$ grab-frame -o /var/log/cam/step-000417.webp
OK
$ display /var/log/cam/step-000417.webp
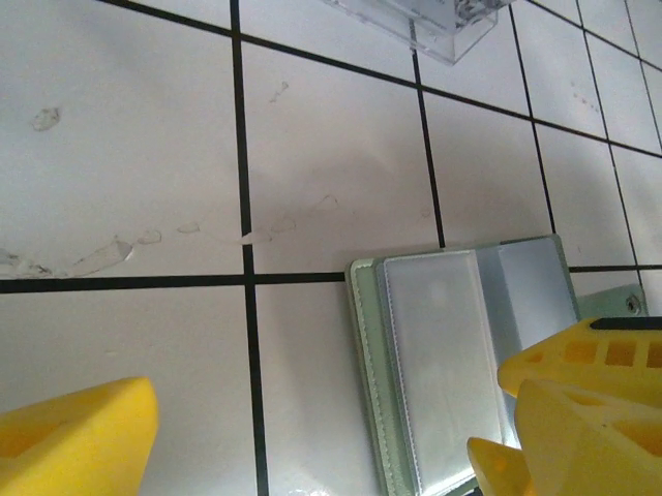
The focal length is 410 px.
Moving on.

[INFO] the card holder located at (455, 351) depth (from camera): 17.7 cm
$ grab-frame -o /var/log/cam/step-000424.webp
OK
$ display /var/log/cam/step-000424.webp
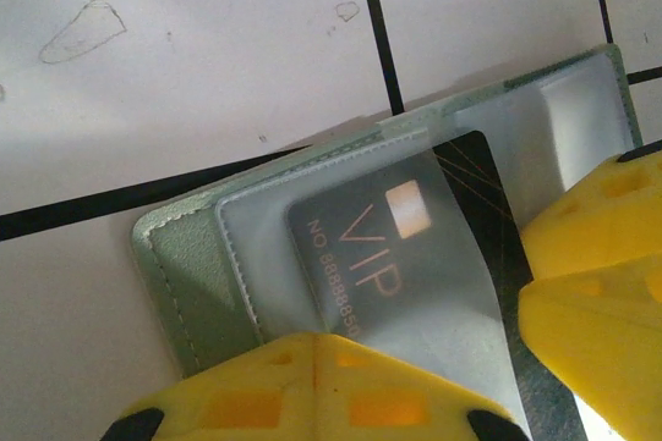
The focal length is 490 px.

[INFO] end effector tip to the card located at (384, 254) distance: 2.6 cm
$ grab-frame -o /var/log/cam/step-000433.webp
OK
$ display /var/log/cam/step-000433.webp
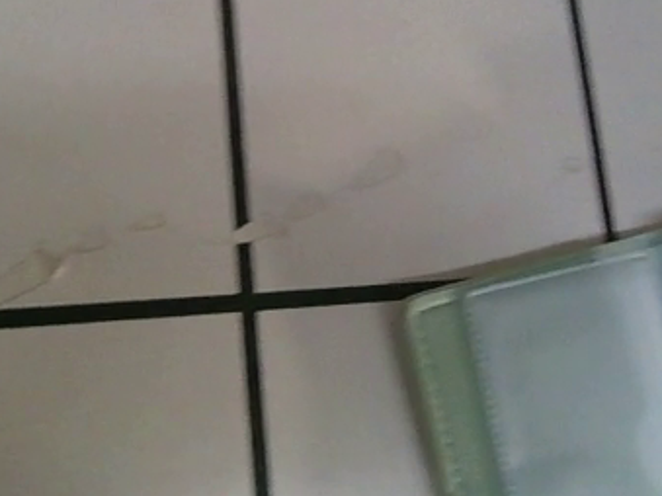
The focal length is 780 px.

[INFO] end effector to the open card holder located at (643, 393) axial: 7.5 cm
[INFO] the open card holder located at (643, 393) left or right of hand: Right
